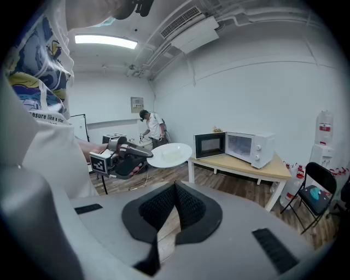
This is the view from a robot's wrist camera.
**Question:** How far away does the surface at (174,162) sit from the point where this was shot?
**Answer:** 9.3 in

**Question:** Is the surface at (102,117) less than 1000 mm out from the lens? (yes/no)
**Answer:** no

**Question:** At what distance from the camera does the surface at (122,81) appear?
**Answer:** 86.3 in

